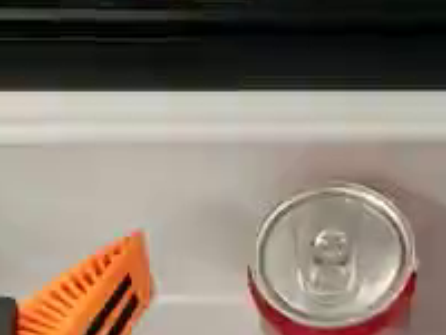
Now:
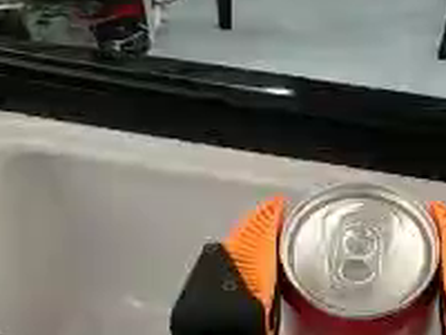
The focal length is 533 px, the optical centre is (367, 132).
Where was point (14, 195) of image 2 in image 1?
out of view
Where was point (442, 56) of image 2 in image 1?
out of view
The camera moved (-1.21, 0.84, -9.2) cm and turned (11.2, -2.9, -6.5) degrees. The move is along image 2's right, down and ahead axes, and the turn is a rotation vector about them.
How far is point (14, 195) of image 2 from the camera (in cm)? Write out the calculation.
In image 1: out of view, so can't triangulate
Depth by eye ≈ 26.3 cm
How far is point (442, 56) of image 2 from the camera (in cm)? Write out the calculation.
In image 1: out of view, so can't triangulate
Depth by eye ≈ 203.8 cm
